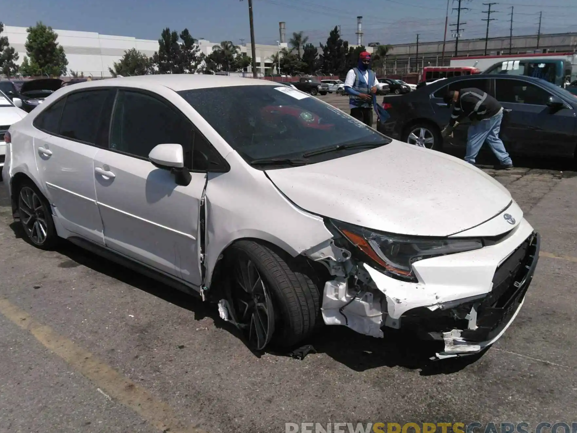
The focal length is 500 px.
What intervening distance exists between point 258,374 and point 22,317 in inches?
74.2

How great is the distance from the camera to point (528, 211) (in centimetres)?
586

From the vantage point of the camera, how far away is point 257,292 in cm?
290

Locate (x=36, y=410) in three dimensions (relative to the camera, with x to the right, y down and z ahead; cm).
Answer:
(-129, 99, 258)

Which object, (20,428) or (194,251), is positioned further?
(194,251)

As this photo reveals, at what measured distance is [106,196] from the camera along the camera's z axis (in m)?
3.69

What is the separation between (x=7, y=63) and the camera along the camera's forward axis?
231ft

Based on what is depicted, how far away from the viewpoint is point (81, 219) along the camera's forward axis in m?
4.06

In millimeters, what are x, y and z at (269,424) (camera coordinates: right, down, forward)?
(-93, 1010, 2435)

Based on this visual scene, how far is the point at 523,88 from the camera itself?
807 centimetres

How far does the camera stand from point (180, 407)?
2.57m

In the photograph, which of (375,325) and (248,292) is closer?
(375,325)

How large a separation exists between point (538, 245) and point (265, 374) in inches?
73.9

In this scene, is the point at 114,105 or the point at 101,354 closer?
the point at 101,354

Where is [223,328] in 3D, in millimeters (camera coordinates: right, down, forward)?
(-434, 745, 3358)

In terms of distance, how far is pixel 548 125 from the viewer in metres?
7.78

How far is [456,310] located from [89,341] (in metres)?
2.26

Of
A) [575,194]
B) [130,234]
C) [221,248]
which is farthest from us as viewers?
[575,194]

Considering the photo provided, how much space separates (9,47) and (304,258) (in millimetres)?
85398

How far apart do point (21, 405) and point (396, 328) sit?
6.46ft

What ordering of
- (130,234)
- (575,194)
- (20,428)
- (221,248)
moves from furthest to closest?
(575,194) > (130,234) > (221,248) > (20,428)

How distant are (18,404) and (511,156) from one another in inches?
334

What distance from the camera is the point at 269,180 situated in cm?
286
